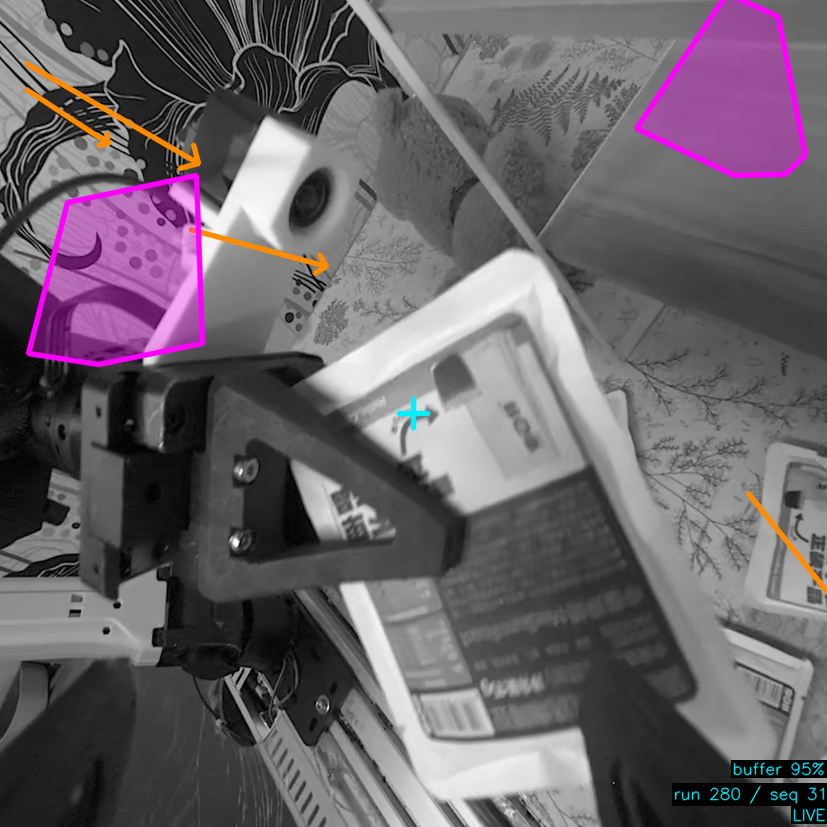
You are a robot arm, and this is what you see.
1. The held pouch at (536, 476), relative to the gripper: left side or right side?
Pretty sure it's right.
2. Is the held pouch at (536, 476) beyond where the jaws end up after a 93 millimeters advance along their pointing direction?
no
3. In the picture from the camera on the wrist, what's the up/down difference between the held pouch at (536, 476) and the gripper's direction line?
Move 3 millimeters up.
